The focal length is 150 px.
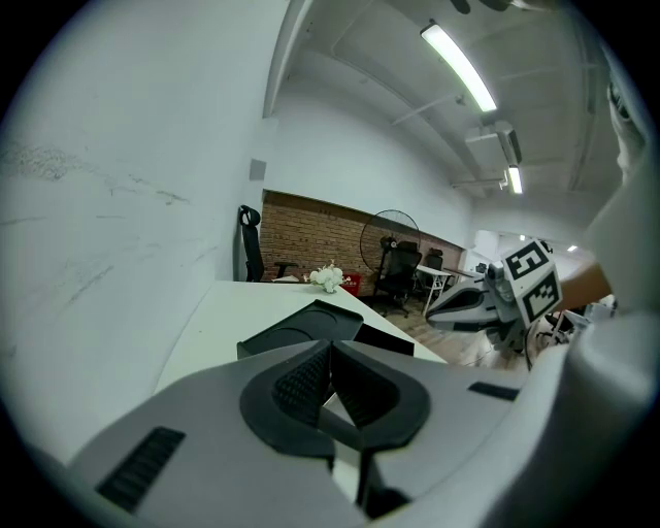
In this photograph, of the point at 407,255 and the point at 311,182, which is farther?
the point at 407,255

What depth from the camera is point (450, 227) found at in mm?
3317

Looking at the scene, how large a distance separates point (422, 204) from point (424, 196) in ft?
0.605

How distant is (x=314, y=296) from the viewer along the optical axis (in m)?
0.645

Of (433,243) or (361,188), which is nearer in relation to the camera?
(361,188)

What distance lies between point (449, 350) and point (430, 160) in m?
3.457

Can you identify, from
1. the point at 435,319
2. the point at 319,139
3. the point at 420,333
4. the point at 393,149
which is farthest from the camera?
the point at 393,149

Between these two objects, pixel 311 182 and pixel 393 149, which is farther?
pixel 393 149

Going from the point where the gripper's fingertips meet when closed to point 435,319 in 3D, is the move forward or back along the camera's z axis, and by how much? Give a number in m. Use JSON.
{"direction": "forward", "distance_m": 0.087}

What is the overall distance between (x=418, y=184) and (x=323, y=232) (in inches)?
82.19

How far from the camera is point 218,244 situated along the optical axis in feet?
2.036

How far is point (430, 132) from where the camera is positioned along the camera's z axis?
6.649ft

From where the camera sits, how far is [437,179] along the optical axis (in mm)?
2769

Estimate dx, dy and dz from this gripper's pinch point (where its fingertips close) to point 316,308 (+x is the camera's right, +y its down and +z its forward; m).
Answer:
(-0.043, 0.063, 0.280)

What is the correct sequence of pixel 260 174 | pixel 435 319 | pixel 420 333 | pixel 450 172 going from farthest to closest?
pixel 450 172 > pixel 420 333 > pixel 260 174 > pixel 435 319

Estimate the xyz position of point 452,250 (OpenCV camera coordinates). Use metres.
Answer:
(3.488, -0.389, 3.779)

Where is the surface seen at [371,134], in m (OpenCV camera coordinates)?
(0.635, -1.956, 1.922)

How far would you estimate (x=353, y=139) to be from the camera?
6.009ft

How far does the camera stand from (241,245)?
144.3 cm

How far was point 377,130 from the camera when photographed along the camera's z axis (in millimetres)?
1943

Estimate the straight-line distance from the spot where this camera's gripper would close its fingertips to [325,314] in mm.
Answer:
272

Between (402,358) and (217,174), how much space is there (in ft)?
2.329

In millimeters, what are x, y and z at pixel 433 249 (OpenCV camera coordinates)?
(2451, -347, 3284)

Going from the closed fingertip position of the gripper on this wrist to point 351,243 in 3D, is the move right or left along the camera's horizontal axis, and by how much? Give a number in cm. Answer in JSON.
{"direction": "right", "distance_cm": 32.2}

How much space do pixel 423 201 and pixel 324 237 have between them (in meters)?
2.150

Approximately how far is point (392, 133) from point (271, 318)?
3.107 m

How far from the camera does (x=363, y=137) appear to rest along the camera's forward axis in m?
1.885
